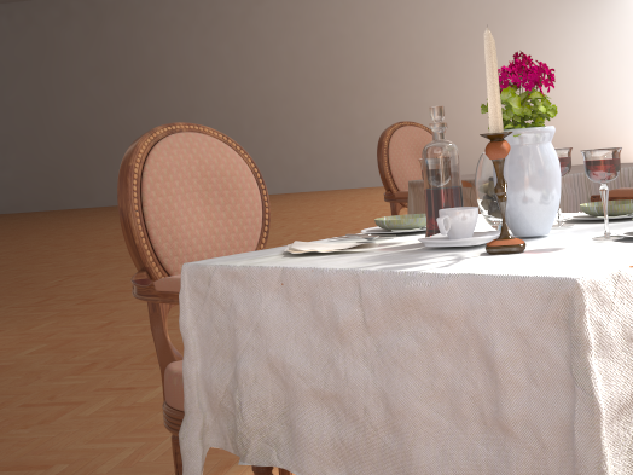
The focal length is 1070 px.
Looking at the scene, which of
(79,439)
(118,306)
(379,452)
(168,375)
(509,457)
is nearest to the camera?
(509,457)

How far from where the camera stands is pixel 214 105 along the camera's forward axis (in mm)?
19903

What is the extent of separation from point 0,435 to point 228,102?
651 inches

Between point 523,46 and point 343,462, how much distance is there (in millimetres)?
17714

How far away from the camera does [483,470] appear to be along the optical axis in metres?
1.38

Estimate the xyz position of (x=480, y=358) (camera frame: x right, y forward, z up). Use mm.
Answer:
(208, 1359, -153)

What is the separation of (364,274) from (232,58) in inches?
733

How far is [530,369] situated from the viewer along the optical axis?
4.27 feet

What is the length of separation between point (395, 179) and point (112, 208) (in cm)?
1515

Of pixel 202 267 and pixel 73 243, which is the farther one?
pixel 73 243

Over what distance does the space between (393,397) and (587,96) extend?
17.7 metres

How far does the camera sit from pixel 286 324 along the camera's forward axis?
1.62 m

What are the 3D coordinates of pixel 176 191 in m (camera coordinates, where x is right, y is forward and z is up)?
(-0.30, 2.36, 0.10)

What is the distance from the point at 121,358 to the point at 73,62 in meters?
16.6

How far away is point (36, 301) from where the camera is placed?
23.0ft

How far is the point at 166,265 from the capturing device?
2.33 metres

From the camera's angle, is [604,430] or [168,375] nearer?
[604,430]

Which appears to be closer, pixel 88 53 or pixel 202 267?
pixel 202 267

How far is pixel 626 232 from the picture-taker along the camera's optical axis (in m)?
1.60

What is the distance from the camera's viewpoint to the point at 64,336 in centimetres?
549

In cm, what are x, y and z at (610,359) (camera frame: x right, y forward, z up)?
(35, 128, -15)

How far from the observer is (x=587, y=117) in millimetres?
18393

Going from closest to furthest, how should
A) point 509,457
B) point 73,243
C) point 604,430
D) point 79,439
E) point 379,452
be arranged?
1. point 604,430
2. point 509,457
3. point 379,452
4. point 79,439
5. point 73,243
